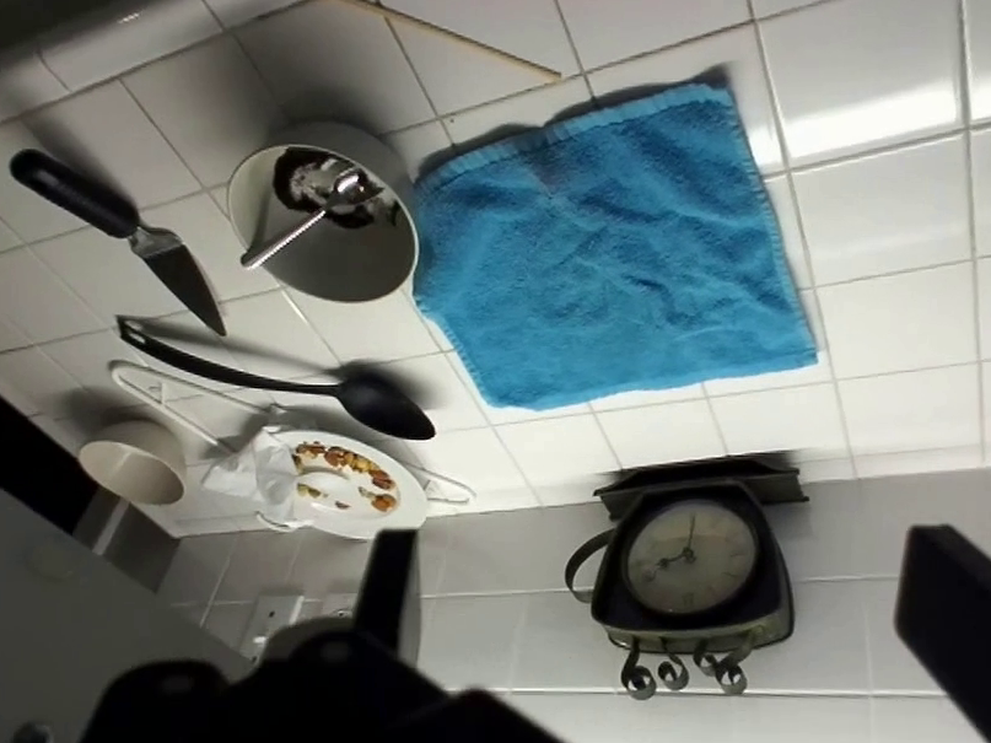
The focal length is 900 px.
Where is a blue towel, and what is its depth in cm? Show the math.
Pixel: (602, 280)
Edge pixels: (431, 319), (774, 216)
Size in the image = sqrt((774 - 431)^2 + (319 - 216)^2) = 358 px
Real size: about 30.2 cm
Depth = focal length * real size / size in the image = 900 * 30.2 / 358 = 75.9 cm
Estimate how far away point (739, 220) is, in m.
0.666
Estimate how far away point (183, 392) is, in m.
0.985
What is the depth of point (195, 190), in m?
0.750
